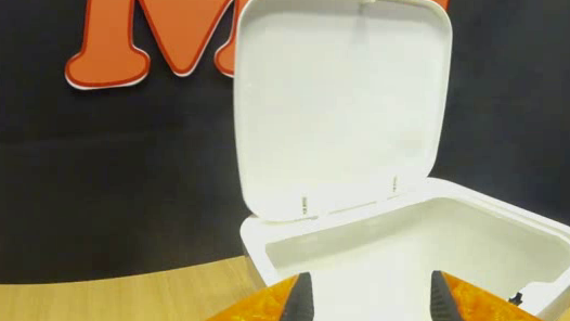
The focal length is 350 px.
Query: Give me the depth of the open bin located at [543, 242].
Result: approximately 20.2 cm
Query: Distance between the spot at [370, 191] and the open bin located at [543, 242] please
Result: approximately 15.9 cm
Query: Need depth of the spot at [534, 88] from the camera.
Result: approximately 62.0 cm
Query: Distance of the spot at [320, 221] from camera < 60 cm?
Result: yes
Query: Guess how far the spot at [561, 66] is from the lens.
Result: approximately 57.5 cm
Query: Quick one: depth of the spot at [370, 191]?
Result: approximately 30.5 cm
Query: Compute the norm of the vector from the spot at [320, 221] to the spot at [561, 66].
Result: approximately 72.1 cm
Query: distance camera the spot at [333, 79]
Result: approximately 25.4 cm
